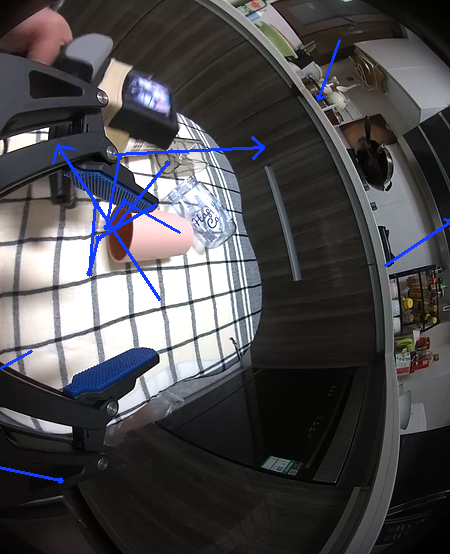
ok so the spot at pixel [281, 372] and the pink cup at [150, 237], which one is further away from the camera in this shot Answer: spot at pixel [281, 372]
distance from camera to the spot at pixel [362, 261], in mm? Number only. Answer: 698
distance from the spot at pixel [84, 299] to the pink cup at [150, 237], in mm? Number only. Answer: 111
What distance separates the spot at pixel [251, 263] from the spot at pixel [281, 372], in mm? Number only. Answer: 637
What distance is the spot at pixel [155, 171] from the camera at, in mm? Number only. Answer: 343
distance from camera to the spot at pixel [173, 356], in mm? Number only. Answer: 303
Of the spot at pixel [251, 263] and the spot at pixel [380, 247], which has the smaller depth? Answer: spot at pixel [251, 263]
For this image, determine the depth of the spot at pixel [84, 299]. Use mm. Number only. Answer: 225
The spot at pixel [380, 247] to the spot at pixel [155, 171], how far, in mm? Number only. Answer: 808
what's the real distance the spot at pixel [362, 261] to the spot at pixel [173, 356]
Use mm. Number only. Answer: 793
